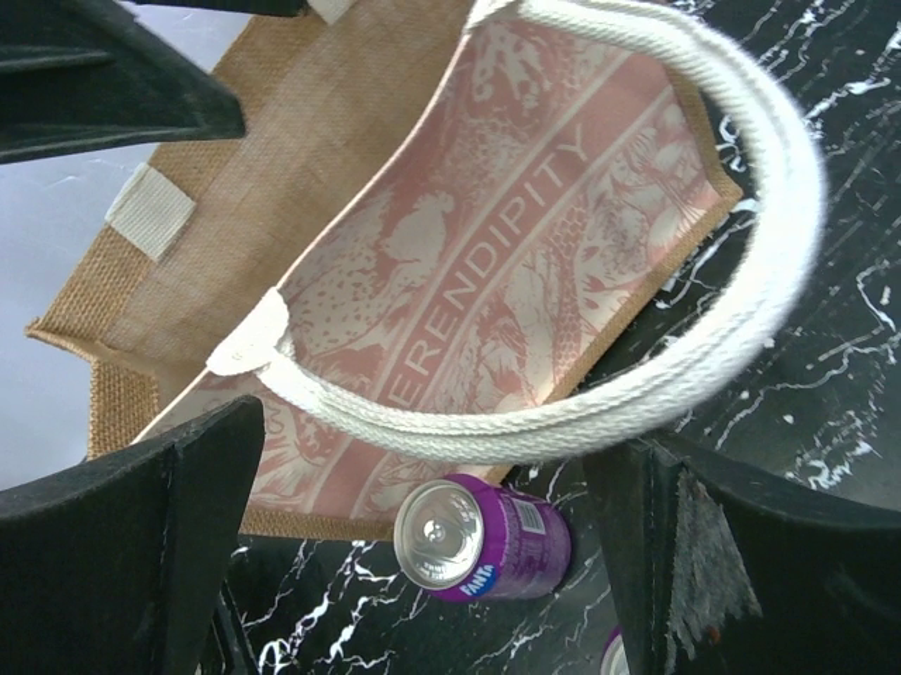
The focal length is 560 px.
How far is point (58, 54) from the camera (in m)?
0.139
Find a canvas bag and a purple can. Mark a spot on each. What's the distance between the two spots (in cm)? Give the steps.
Canvas bag: at (145, 373), depth ≈ 28.9 cm
Purple can: at (473, 540), depth ≈ 27.4 cm
Gap across the image ≈ 19.0 cm
Depth gap = 28.9 − 27.4 = 1.5 cm
Distance = √(gap across the image² + depth gap²) = √(19.0² + 1.5²) = 19.1 cm
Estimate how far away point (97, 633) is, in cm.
7.5
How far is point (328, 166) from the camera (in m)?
0.340
